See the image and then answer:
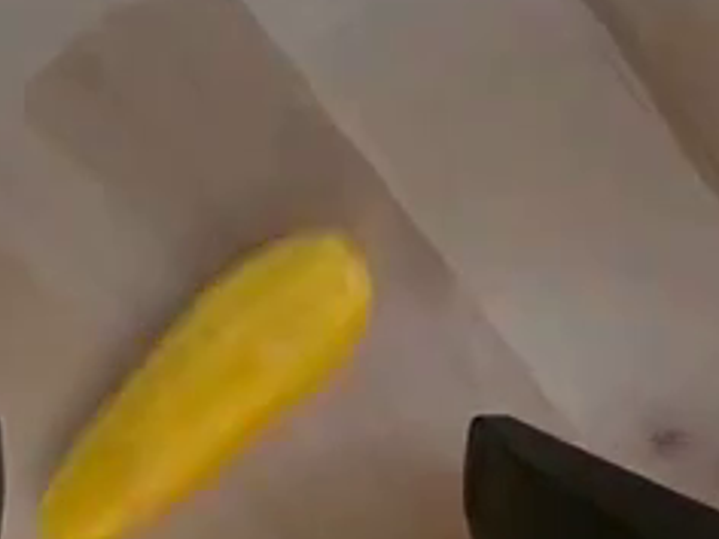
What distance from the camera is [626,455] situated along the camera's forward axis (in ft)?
0.49

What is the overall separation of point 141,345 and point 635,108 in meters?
0.07

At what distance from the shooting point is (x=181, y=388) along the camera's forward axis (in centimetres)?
12.4

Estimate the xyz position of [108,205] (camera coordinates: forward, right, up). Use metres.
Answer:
(0.129, -0.033, 0.009)

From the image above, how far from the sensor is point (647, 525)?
0.274ft

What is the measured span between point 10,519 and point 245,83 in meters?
0.07

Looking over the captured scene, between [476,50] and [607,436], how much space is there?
0.06 m

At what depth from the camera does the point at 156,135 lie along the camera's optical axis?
126mm

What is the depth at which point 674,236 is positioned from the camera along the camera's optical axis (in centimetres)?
13.8

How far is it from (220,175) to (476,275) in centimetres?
3.6

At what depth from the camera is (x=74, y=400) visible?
138 millimetres

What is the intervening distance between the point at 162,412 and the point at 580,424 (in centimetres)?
5.9

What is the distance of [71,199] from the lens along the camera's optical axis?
5.04 inches

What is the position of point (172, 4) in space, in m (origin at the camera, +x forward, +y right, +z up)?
(0.121, -0.023, 0.033)

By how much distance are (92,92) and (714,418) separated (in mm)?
96

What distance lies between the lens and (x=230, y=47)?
123mm

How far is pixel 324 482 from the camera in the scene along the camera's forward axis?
0.15 m

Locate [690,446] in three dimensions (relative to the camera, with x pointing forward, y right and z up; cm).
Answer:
(14.9, 4.5, -2.5)
